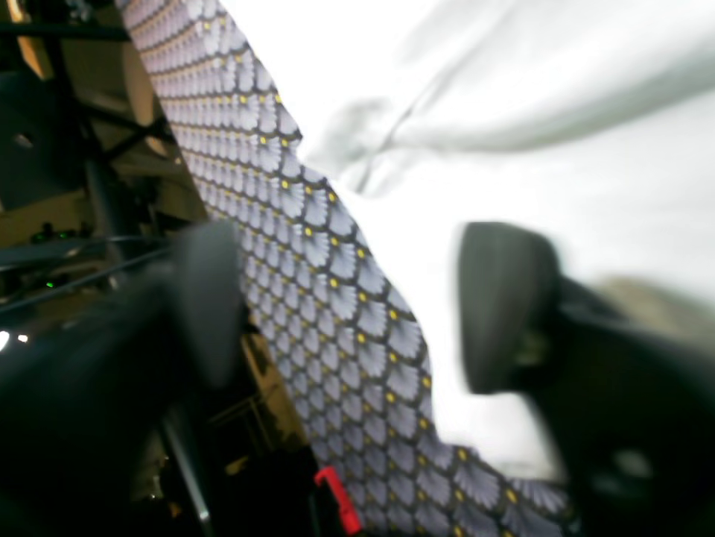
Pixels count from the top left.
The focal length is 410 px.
Which is at a greater distance from the camera, the shirt at <611, 186> or the spot at pixel <208, 115>? Return JSON.
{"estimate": "spot at pixel <208, 115>"}
So how far is the shirt at <611, 186> from the spot at pixel <200, 103> in cm? Return JSON.
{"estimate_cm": 38.8}
Which one is more distant from the lens: the spot at pixel <325, 386> or the spot at pixel <593, 85>? Return JSON.
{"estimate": "spot at pixel <325, 386>"}
What distance is the spot at pixel <430, 485> from the camera at in cm? Return JSON.
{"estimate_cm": 23.9}
How far is the spot at pixel <516, 119> from where the picture was taken in cm? Return JSON.
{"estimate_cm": 13.4}
How far from the camera would you say the spot at pixel <545, 161> is in cm? Return JSON.
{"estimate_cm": 13.0}
Not the pixel distance, the real one: how far is the spot at pixel <545, 161> from the spot at pixel <208, 115> in cm? Return JSON.
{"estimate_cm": 34.5}
